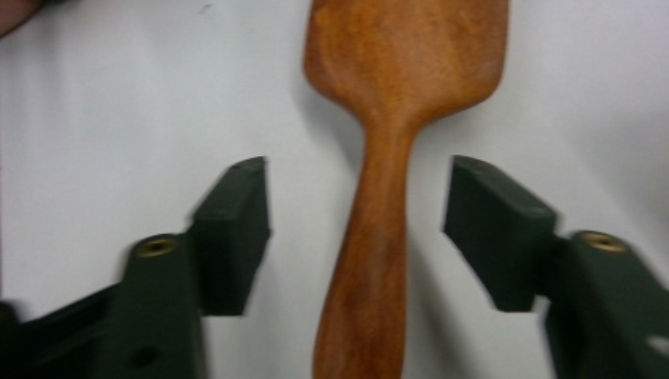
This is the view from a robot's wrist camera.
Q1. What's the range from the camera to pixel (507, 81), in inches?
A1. 6.6 inches.

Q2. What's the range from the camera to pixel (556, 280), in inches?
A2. 2.8 inches.

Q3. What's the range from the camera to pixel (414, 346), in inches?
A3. 5.0 inches.

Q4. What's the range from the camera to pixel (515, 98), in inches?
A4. 6.5 inches.

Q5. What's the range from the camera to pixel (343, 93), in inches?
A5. 4.9 inches.

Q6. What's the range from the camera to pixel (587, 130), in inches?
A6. 6.1 inches.

